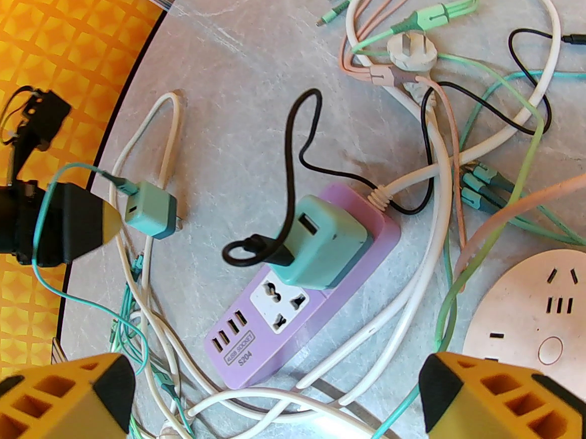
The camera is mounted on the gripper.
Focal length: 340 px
With x increasing rightward, is the step dx from the image centre to the round pale socket seen at x=535, y=306 positive? yes
A robot must accept the correct claim about distance to the camera. Which does it accept: the round pale socket seen at x=535, y=306 is nearer or the purple socket strip seen at x=240, y=352 is nearer? the round pale socket is nearer
Does the round pale socket seen at x=535, y=306 fail to be nearer the camera than the purple socket strip seen at x=240, y=352? no
To switch this shot from landscape to portrait, suppose you rotate it a quarter turn to the right, clockwise. Would the round pale socket seen at x=535, y=306 then sit above or below the teal plug seen at x=320, y=247? below
